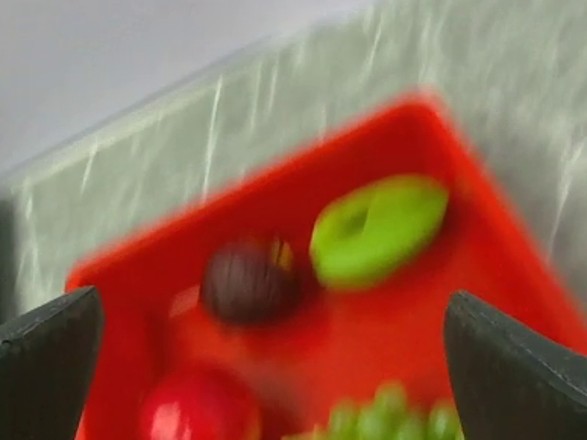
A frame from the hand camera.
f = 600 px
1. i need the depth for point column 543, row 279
30 cm
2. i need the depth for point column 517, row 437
10 cm
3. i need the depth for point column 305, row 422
38 cm
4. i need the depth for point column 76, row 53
57 cm
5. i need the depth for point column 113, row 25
56 cm
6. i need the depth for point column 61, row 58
57 cm
